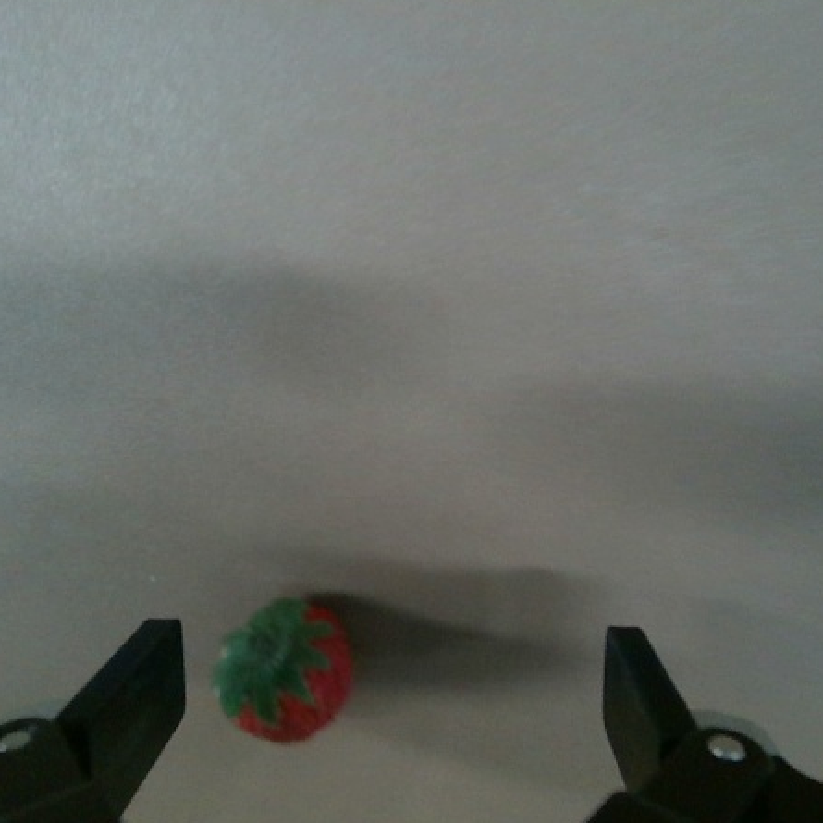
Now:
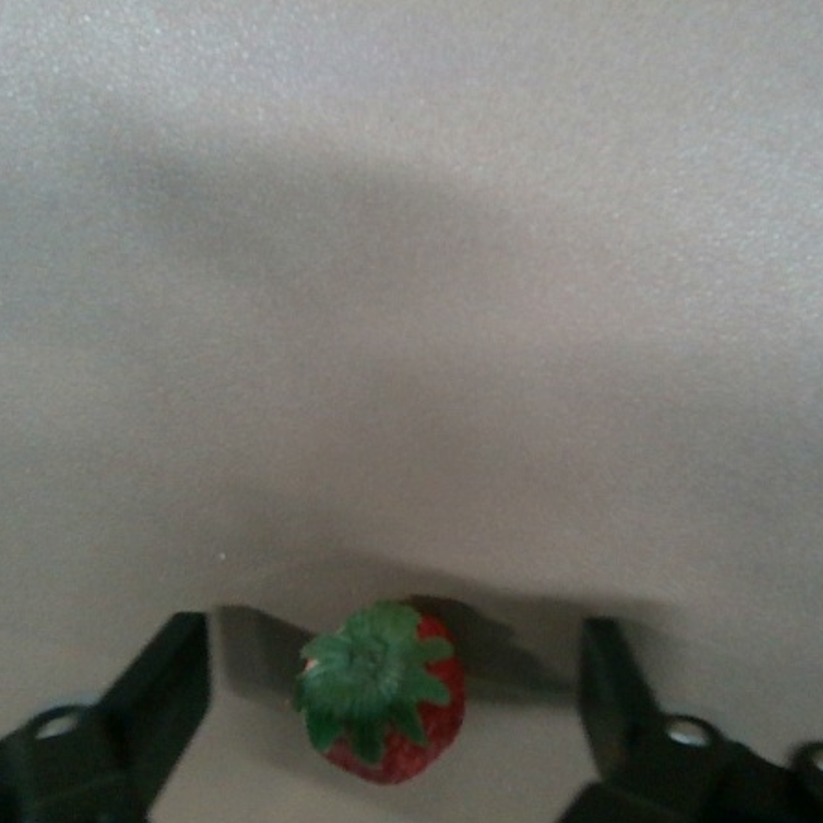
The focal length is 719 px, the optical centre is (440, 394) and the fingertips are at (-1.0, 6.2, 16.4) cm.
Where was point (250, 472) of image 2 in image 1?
[175, 505]
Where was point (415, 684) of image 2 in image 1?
[302, 657]
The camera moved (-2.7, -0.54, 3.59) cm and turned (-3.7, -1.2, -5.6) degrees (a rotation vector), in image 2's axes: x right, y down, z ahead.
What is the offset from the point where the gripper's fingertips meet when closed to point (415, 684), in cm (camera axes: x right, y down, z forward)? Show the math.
In image 1: (302, 657)
Lens distortion: small
Corrected for the turn = (302, 657) rotated by (3.7, 1.2, 5.6) degrees = (298, 591)
Disparity in x = 298 - 415 = -117 px
Pixels from centre = 298 - 440 = -142 px
Depth = (focal length × move right - pixels from centre × move ahead) / disparity = (719 × (-2.7) - (-142) × 3.59) / (-117) = (-1941.3 - (-509.78)) / (-117) = -1431.52 / (-117) = 12.2 cm
Right of the camera = (x - centre x) × depth / focal length = (415 - 440) × 12.2 / 719 = -0.4 cm
Down from the camera = (y - centre y) × depth / focal length = (684 - 394) × 12.2 / 719 = 4.9 cm
Offset = (right, down, depth) - fingertips = (-0.4, 4.9, 12.2) - (-1.0, 6.2, 16.4) = (0.6, -1.3, -4.2) cm
Between the fingers? maybe
